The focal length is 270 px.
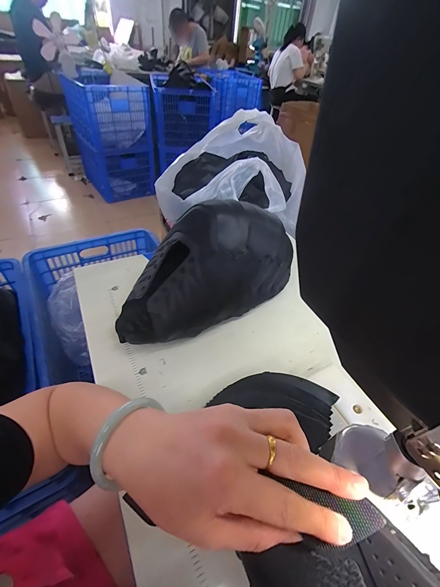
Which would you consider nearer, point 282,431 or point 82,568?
point 282,431

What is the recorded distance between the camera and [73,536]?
372 mm

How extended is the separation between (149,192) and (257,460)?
8.070 feet

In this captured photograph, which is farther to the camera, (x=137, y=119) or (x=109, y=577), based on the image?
(x=137, y=119)

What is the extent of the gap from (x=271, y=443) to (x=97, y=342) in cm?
37.0

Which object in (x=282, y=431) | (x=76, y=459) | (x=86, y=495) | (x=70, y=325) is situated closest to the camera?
(x=282, y=431)

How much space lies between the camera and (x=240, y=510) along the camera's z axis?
0.14m

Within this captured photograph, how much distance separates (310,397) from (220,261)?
0.749 ft

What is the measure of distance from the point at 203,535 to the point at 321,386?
28.0 centimetres

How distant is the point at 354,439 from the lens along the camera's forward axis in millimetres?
190

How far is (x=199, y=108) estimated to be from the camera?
2.03m

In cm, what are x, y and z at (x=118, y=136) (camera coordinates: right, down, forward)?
(-72.7, -111.5, 192.0)

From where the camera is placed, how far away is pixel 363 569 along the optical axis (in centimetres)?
15.7

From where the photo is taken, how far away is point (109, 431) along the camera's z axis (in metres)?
0.20

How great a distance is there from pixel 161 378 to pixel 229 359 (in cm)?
11.2

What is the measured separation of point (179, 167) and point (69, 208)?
1.72 meters

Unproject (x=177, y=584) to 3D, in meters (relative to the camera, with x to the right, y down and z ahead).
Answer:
(-0.042, 0.285, 0.264)

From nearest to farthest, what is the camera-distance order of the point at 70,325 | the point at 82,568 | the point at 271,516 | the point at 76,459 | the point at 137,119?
the point at 271,516 < the point at 76,459 < the point at 82,568 < the point at 70,325 < the point at 137,119

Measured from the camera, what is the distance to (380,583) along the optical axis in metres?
0.15

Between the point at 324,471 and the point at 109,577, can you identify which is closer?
the point at 324,471

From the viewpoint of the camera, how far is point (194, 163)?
0.81 m

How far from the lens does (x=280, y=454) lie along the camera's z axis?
15.8 cm

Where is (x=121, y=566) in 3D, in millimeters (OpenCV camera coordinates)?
(-134, 371, 367)
